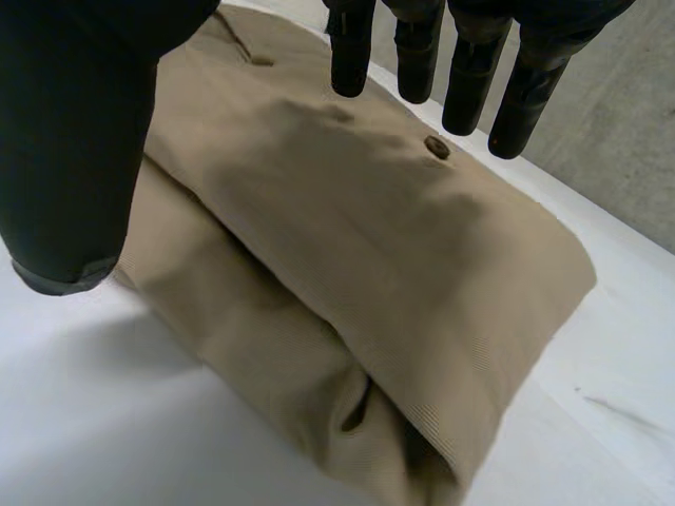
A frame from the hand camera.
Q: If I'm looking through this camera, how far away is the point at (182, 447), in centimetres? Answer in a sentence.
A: The z-distance from the camera to the point at (182, 447) is 11 centimetres.
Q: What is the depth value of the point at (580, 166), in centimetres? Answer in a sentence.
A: The camera sees the point at (580, 166) at a depth of 64 centimetres.
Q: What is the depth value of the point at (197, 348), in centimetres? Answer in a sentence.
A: From where the picture was taken, the point at (197, 348) is about 14 centimetres away.
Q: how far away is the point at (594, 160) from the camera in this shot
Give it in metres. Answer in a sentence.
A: Along the camera's viewing axis, the point at (594, 160) is 0.63 metres out.
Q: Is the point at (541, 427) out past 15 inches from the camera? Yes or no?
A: no
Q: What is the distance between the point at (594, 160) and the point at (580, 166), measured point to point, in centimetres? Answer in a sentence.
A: The real-world distance between the point at (594, 160) and the point at (580, 166) is approximately 2 centimetres.
